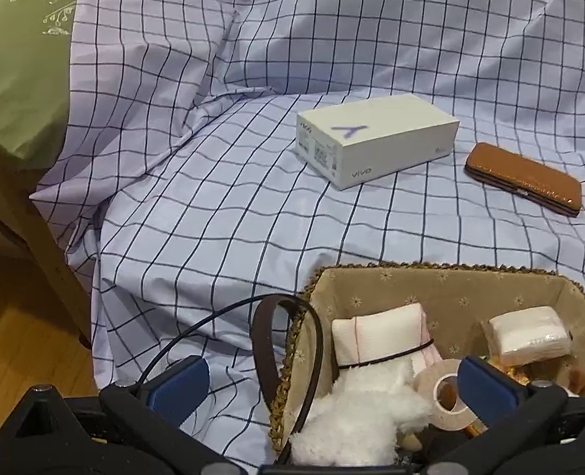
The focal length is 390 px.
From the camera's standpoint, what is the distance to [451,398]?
0.235 m

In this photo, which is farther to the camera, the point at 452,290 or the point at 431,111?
the point at 431,111

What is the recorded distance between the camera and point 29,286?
114.9cm

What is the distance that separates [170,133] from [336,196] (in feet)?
0.825

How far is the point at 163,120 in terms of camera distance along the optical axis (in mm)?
486

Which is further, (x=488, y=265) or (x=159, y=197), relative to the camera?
(x=159, y=197)

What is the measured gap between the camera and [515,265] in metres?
0.299

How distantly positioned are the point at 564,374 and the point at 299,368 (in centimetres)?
21.9

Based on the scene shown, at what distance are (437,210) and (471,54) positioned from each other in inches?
13.31

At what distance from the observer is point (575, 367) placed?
0.230m

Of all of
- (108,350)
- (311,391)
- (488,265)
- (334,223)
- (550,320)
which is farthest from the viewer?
(108,350)

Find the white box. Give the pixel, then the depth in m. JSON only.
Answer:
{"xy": [376, 145], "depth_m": 0.387}

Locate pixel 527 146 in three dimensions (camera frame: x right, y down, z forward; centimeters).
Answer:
(35.2, -14.7, 49.4)

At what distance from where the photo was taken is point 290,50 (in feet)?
1.825

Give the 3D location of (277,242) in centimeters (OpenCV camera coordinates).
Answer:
(-1.3, 0.4, 34.3)

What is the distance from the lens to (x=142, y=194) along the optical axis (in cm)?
42.2

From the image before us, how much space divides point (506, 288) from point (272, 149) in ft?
1.035

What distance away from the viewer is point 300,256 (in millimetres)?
334
